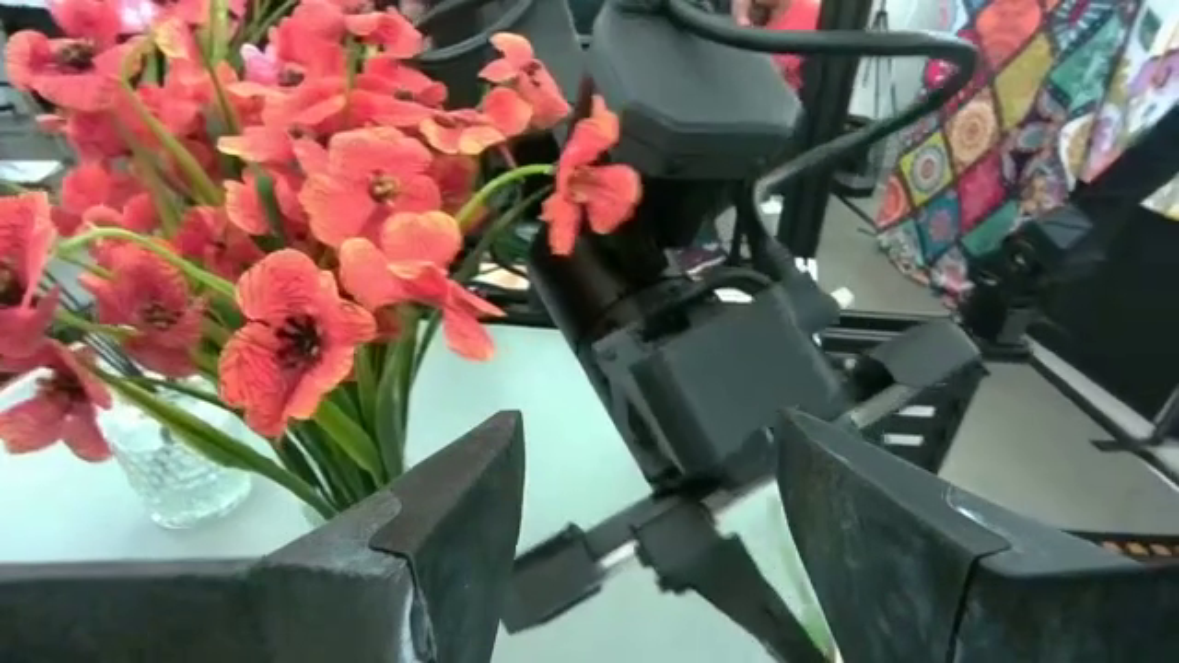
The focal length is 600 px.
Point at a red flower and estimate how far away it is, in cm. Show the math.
Position in the image: (288, 352)
Edge pixels: (226, 402), (334, 283)
Size in the image = √((334 − 226)² + (402 − 283)²) = 161 px
Physical size ≈ 3.1 cm
Distance = focal length × physical size / size in the image = 600 × 3.1 / 161 = 11.6 cm
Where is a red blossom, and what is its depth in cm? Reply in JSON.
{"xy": [56, 417], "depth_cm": 13.8}
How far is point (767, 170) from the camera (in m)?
0.177
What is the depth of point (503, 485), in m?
0.089
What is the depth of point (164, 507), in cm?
39.4
